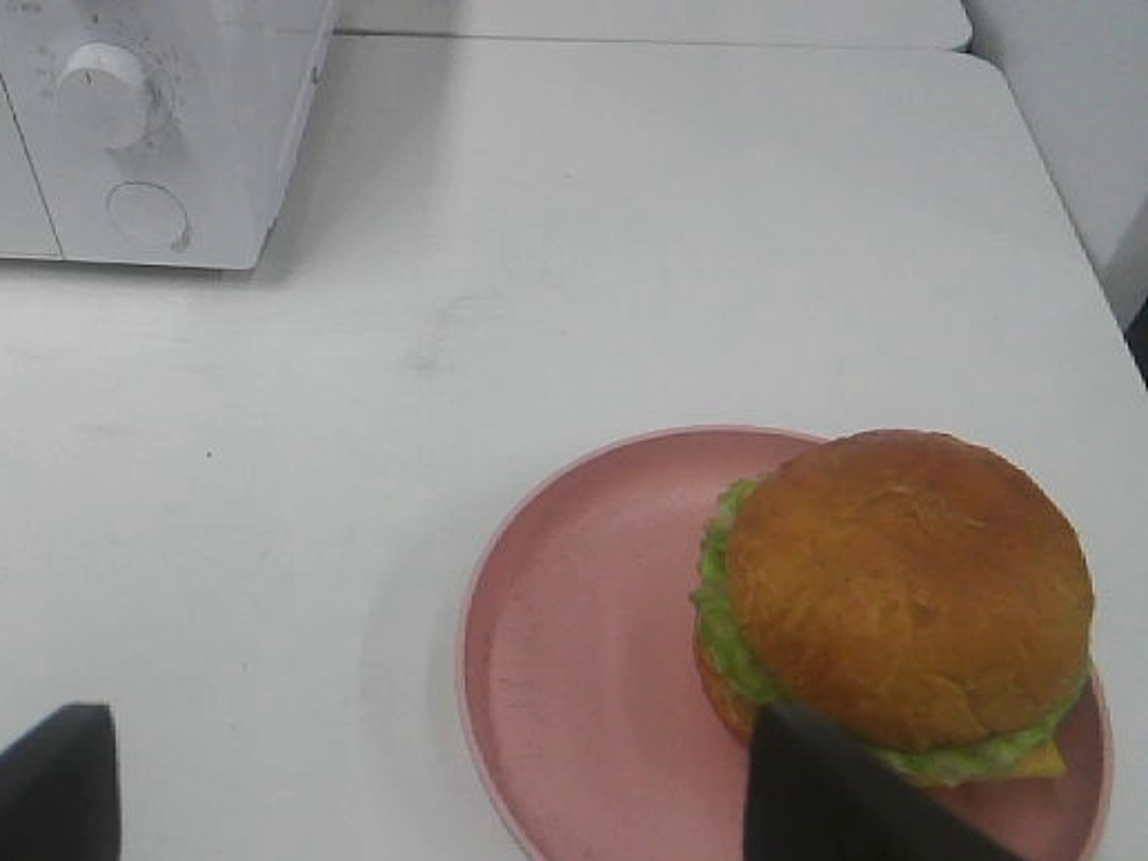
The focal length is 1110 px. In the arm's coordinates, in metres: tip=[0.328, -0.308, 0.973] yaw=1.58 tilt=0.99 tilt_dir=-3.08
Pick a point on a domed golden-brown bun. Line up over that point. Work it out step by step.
Domed golden-brown bun: pixel (904, 584)
Going straight down, the gripper lands: below the picture
Offset right in the picture ≈ 0.120 m
Offset up in the picture ≈ 0.110 m
Picture right, in the arm's axes = (cos(yaw), sin(yaw)) = (cos(1.58), sin(1.58)) = (-0.009, 1.000)
Picture up, in the arm's axes = (-sin(yaw), cos(yaw)) = (-1.000, -0.009)
Move = offset right × picture right + offset up × picture up = 0.120 × (-0.009, 1.000) + 0.110 × (-1.000, -0.009) = (-0.111, 0.119) m
Goal = tip + move = (0.328, -0.308) + (-0.111, 0.119) = (0.217, -0.189) m
Length of the move = √((-0.111)² + 0.119²) = 0.163 m
Lined up before the move (within 0.02 m)? 0.163 ≥ 0.02, so no
